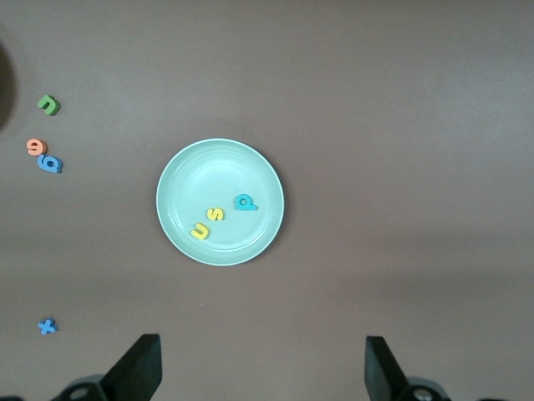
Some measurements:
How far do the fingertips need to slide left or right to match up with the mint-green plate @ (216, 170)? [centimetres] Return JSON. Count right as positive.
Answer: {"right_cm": -10.0}
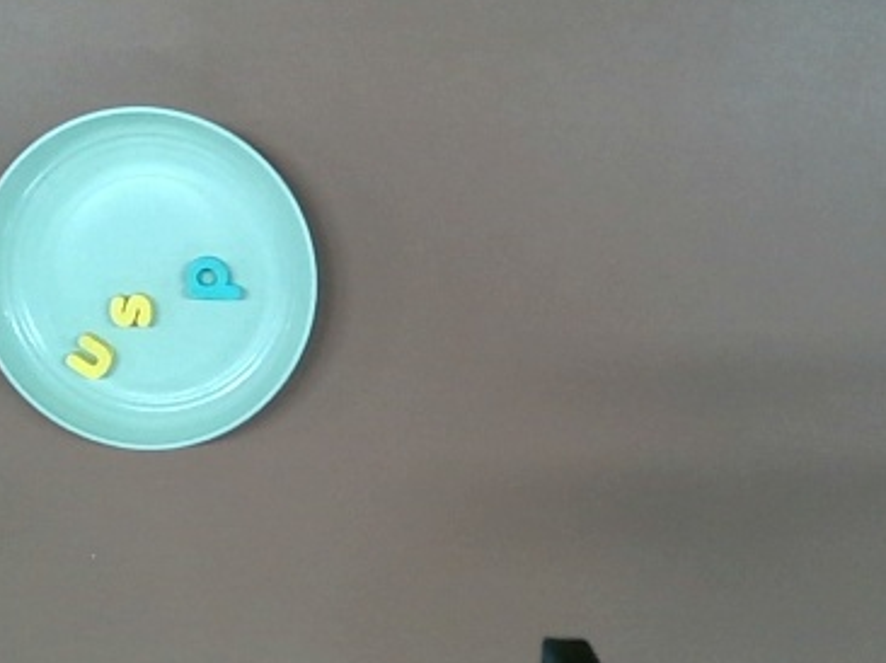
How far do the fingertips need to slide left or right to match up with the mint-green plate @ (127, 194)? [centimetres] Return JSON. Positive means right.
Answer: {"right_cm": -10.7}
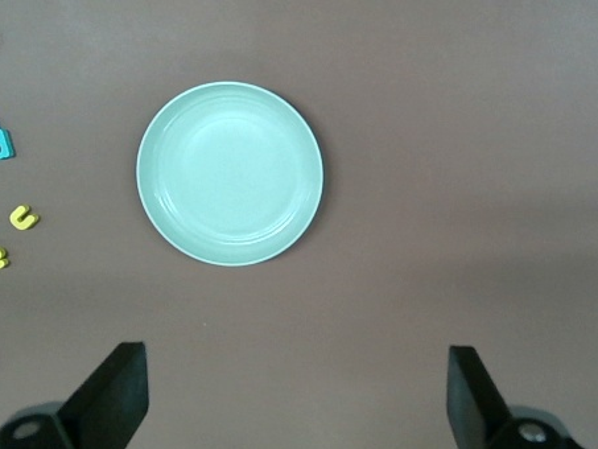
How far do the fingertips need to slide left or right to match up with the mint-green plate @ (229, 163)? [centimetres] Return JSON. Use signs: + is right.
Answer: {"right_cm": -10.3}
